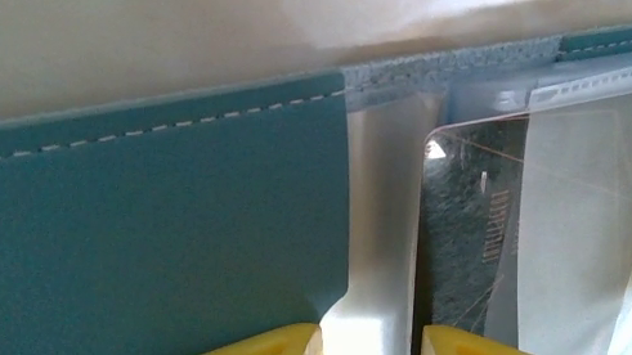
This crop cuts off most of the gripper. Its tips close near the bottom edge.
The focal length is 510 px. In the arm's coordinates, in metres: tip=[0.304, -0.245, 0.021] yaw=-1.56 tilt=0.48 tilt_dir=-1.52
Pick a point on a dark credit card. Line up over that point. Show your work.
Dark credit card: at (470, 223)
Spot straight below the gripper: (359, 334)
Gap right in the image ≈ 0.019 m
Gap up in the image ≈ 0.022 m
Image right, in the arm's axes = (cos(yaw), sin(yaw)) = (cos(-1.56), sin(-1.56)) = (0.011, -1.000)
Image up, in the arm's axes = (-sin(yaw), cos(yaw)) = (1.000, 0.011)
Move = gap right * image right + gap up * image up = 0.019 * (0.011, -1.000) + 0.022 * (1.000, 0.011) = (0.022, -0.019) m
Target = tip + move = (0.304, -0.245) + (0.022, -0.019) = (0.326, -0.264) m
Distance to move = sqrt(0.022^2 + (-0.019)^2) = 0.029 m
Lined up to begin with (within 0.02 m)? 0.029 >= 0.02, so no
